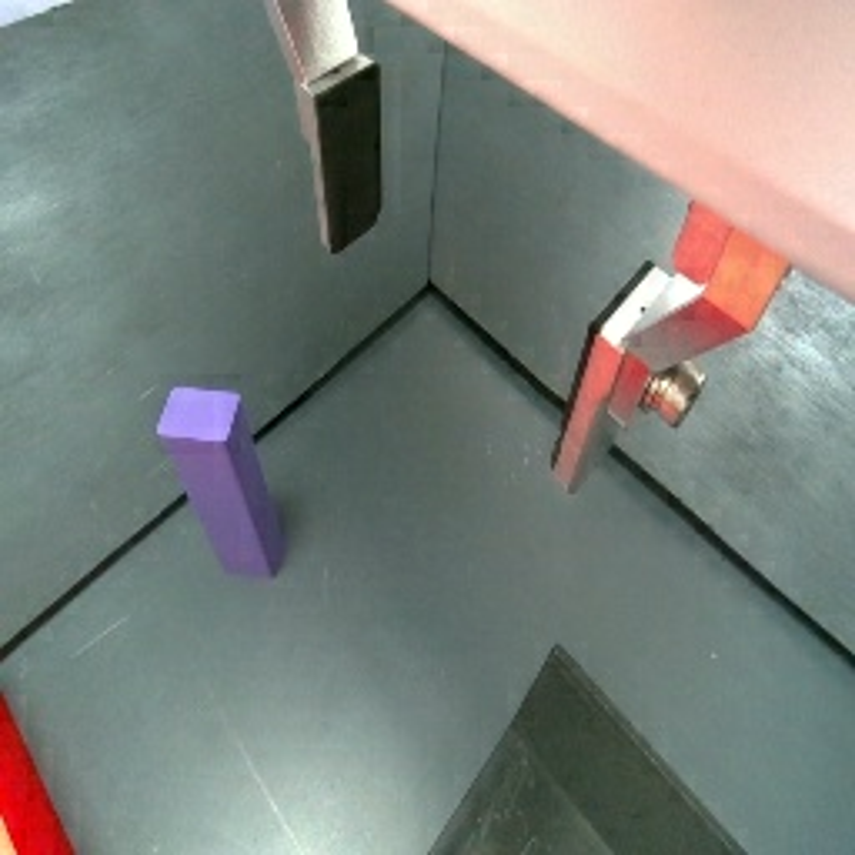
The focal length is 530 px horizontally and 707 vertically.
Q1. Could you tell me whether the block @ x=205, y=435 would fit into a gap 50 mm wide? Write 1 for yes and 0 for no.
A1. 1

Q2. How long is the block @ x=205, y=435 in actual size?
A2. 98 mm

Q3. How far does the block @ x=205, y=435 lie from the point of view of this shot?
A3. 225 mm

